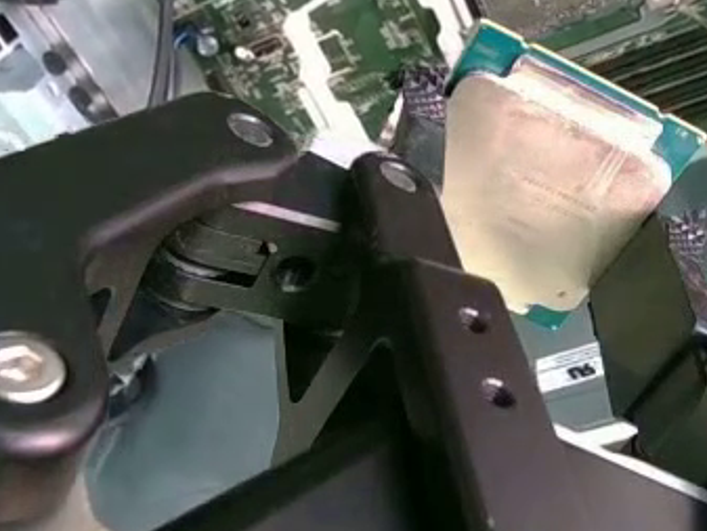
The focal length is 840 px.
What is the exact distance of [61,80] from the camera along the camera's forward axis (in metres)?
0.364

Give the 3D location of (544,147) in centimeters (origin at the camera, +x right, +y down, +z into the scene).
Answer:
(3.2, -2.0, 13.9)

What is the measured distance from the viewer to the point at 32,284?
7.3 cm

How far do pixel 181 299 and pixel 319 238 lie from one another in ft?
0.059

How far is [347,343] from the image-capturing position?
0.098m

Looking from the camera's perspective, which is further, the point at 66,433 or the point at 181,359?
the point at 181,359

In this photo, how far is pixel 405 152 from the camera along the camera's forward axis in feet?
0.414

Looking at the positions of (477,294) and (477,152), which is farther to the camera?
(477,152)

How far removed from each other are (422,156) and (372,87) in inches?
8.55

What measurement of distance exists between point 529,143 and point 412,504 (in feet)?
0.271

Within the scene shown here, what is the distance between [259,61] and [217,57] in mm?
17

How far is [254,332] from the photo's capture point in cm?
38.0

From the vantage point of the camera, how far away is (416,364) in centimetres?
8.0

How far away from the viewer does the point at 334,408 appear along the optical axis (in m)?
0.095

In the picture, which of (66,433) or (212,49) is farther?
(212,49)

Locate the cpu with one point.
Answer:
[546, 166]

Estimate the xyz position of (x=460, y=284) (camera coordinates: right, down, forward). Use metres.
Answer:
(0.012, 0.002, 0.091)

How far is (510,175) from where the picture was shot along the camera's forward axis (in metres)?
0.143
